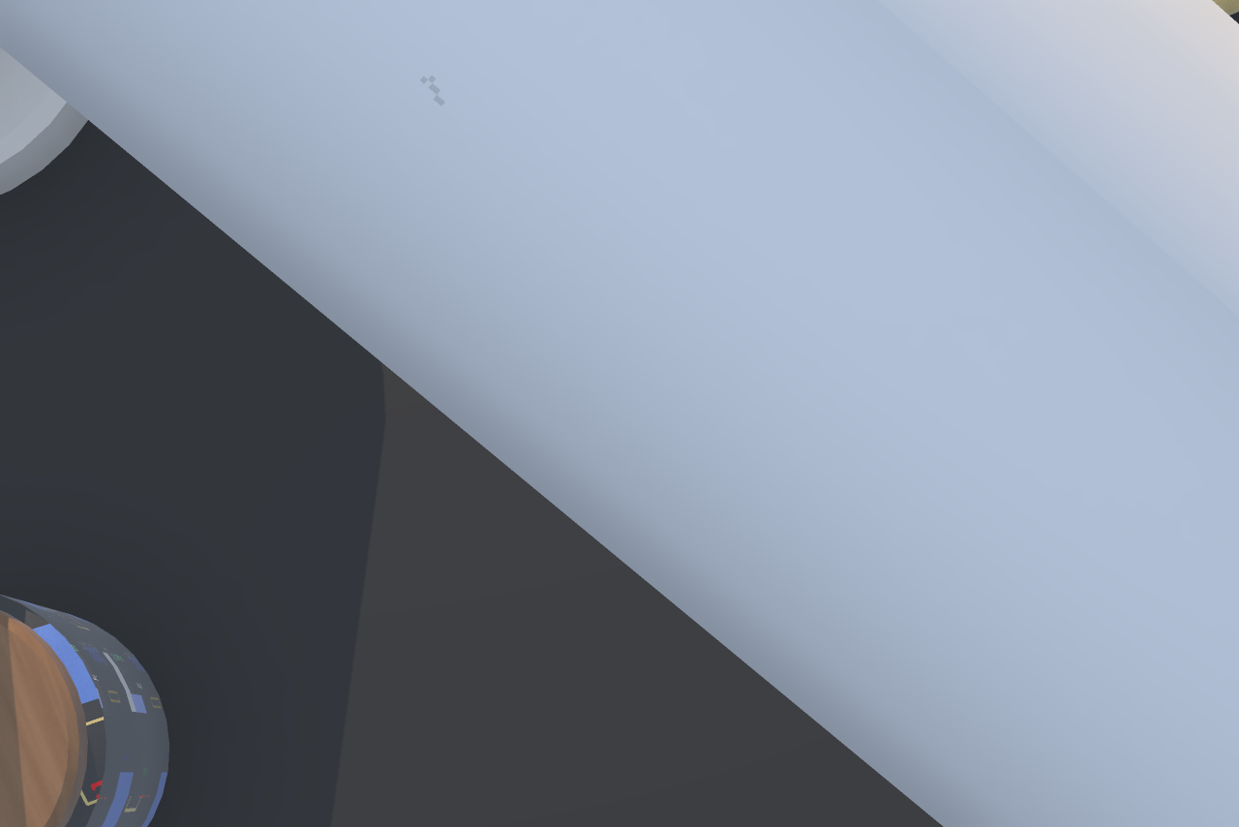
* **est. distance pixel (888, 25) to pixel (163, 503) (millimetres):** 612
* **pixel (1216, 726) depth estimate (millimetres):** 229
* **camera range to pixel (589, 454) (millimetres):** 233
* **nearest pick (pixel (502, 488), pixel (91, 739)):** pixel (91, 739)
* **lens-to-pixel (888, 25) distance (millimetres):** 219
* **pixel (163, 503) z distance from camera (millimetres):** 815
